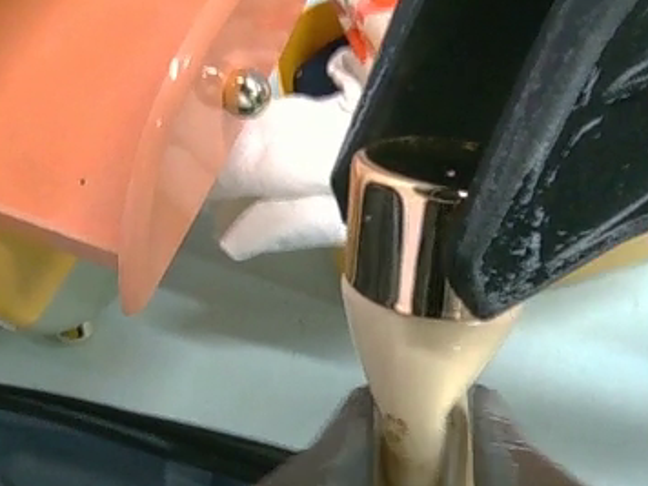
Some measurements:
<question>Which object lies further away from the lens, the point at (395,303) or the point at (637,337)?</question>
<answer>The point at (637,337)</answer>
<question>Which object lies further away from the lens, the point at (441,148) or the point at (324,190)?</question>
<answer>The point at (324,190)</answer>
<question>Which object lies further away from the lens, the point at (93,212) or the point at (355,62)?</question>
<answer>The point at (355,62)</answer>
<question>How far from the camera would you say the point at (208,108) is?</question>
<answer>Around 12.9 inches</answer>
